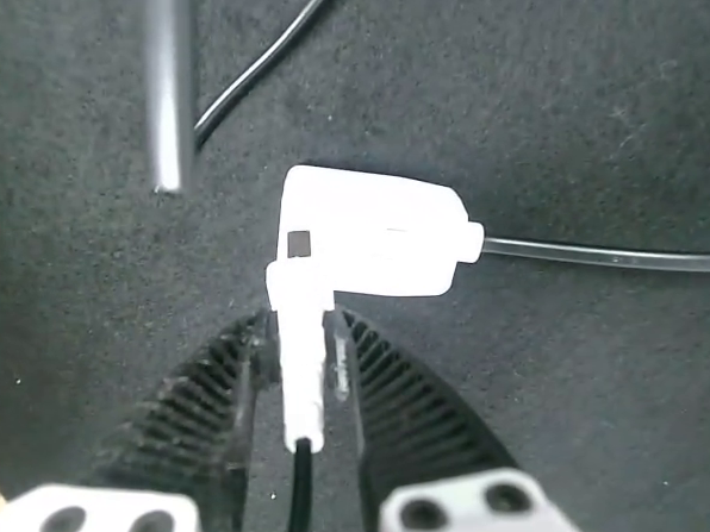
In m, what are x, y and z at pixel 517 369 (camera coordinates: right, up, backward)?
(0.055, -0.035, -0.186)

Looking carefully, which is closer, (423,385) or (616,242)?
(423,385)

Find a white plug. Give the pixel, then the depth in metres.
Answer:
(303, 357), 0.124 metres

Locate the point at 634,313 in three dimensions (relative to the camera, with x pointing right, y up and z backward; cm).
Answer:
(8.8, -1.5, -17.4)

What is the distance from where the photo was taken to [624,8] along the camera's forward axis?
0.132m

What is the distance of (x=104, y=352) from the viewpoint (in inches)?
7.29

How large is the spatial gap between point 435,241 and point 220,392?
0.220 ft

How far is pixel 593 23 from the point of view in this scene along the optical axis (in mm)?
134

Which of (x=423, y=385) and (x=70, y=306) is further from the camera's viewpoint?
(x=70, y=306)

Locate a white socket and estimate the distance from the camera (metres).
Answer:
[374,232], 0.139 metres

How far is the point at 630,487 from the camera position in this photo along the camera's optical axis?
21.3cm

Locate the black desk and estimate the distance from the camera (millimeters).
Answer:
[583,95], 142 millimeters

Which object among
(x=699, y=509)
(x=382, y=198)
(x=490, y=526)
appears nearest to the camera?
(x=490, y=526)

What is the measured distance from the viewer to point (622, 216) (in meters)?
0.158

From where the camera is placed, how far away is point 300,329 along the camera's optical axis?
0.126 m

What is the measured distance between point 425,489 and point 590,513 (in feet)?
0.581

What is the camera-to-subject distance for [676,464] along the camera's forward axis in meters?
0.207

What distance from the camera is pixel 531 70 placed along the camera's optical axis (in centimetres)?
13.9

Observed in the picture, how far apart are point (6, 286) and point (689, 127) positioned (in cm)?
20.8

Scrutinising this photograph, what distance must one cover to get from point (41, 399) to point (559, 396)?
185 mm
